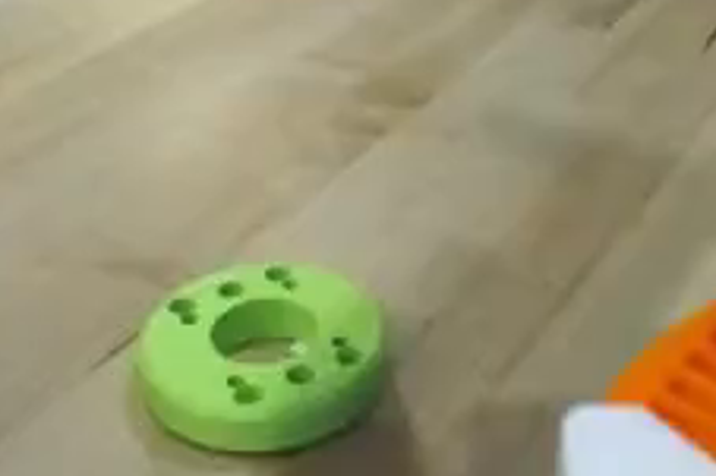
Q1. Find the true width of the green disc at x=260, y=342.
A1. 8.5 centimeters

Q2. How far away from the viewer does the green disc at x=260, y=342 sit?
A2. 43.2 centimeters

